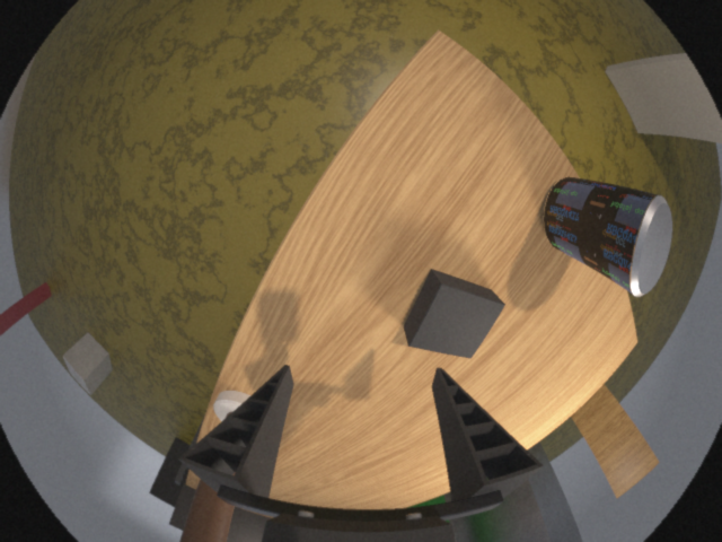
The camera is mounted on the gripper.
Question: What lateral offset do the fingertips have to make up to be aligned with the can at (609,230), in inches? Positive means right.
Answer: 6.5

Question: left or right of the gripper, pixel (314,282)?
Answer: left

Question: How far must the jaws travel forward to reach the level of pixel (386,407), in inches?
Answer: 3.8

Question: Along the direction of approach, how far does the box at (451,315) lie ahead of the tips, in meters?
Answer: 0.062

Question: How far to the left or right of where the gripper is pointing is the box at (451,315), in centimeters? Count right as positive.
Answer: 6.9

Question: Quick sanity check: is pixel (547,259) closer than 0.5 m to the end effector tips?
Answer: yes

